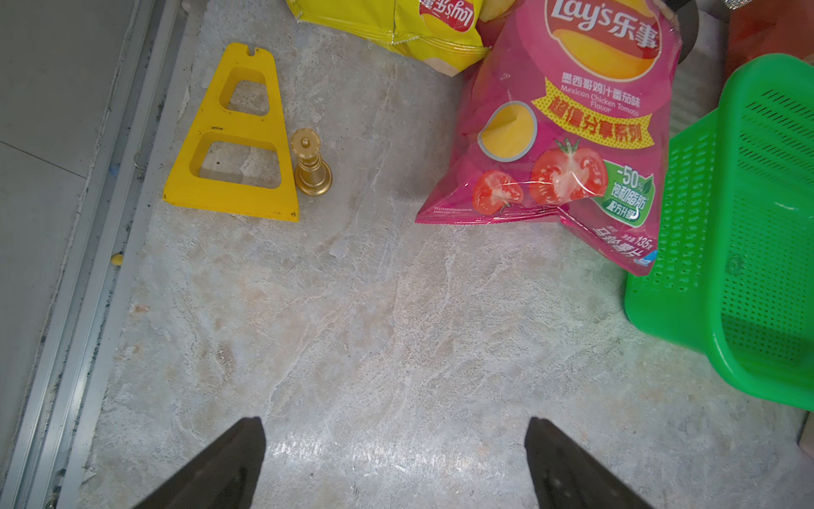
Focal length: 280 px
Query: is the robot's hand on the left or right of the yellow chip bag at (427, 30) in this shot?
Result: left
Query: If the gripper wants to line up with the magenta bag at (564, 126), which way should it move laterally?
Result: right
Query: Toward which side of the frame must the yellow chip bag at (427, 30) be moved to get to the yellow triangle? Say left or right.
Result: left
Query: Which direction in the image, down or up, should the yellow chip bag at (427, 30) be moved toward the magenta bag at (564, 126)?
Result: down
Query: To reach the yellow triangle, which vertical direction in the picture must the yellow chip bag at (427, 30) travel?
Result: down
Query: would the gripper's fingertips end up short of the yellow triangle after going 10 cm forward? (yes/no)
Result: yes
